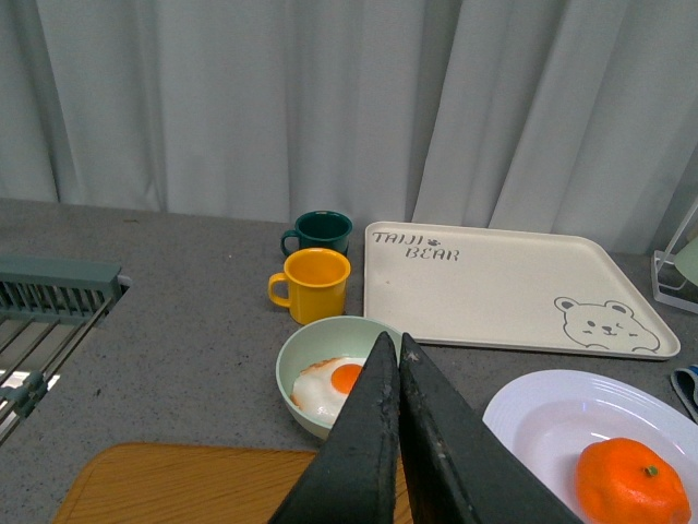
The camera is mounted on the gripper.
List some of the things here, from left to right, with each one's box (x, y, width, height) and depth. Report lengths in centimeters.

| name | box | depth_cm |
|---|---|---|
| green dish rack | [0, 255, 127, 189] | 60.0 |
| brown wooden tray | [53, 443, 359, 81] | 33.3 |
| yellow mug | [267, 248, 84, 77] | 52.7 |
| light green bowl | [276, 315, 125, 125] | 43.6 |
| dark green mug | [280, 211, 72, 46] | 60.5 |
| fried egg | [291, 357, 75, 68] | 40.0 |
| cream rectangular tray | [364, 222, 317, 138] | 59.5 |
| white plate | [483, 370, 215, 153] | 40.6 |
| orange persimmon | [575, 438, 116, 86] | 31.3 |
| clear plastic stand | [651, 198, 47, 115] | 61.1 |
| blue cloth | [671, 365, 27, 59] | 47.1 |
| light green bowl | [674, 237, 24, 48] | 56.6 |

